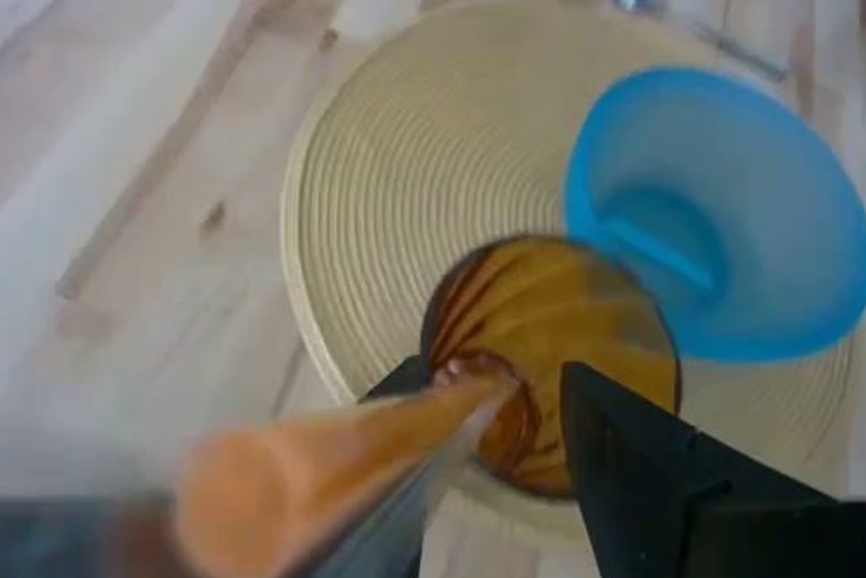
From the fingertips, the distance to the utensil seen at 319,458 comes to 5.1 cm.
